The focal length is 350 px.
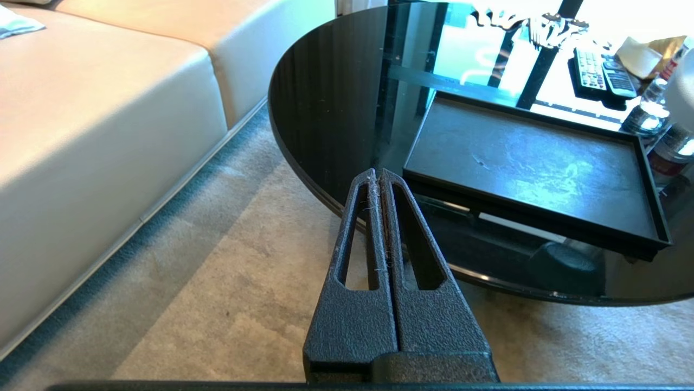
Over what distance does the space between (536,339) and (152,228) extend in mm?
1038

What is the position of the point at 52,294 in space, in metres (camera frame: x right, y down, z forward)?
(-0.570, 0.176, 0.679)

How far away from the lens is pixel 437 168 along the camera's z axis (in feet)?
1.78

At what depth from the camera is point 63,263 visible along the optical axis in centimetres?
67.6

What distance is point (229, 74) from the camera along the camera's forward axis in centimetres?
97.8

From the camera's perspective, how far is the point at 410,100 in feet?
2.22

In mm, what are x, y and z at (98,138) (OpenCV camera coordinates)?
(-467, -122, 658)

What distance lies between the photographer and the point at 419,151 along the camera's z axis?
1.866 ft

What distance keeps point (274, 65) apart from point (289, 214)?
1.700 feet

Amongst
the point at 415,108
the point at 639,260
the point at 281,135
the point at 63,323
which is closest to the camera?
the point at 639,260

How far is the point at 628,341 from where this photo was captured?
81.1 cm

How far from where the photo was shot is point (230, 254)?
0.95m

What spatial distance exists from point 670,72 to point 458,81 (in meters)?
0.36

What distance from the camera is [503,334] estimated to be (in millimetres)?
817

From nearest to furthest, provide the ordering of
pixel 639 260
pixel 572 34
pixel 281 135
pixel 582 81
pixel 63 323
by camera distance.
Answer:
pixel 639 260
pixel 281 135
pixel 582 81
pixel 63 323
pixel 572 34

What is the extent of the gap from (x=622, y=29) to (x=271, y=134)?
1086 millimetres

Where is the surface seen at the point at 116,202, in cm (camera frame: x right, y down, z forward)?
(-49.1, -0.2, 74.8)

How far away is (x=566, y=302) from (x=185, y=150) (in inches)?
34.55

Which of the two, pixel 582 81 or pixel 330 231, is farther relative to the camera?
pixel 330 231

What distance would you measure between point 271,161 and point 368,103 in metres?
0.60

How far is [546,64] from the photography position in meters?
0.80

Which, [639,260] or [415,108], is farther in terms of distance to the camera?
[415,108]

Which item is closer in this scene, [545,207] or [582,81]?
[545,207]
